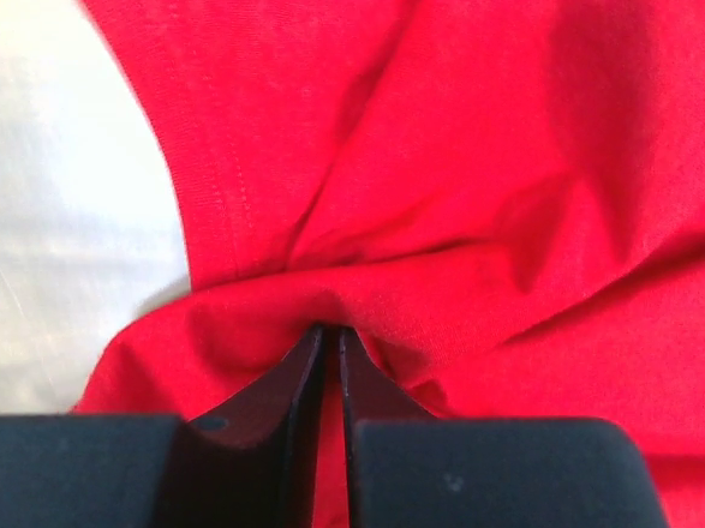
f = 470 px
I need to know if the red cloth located at 467,165 is closer than 5.7 centimeters to the camera.
No.
Has the point at 584,384 got more than 7 centimeters of space between it and the camera?
Yes.
So how much further back is the point at 239,263 than the point at 399,395, then in cm?
5.1 centimeters.
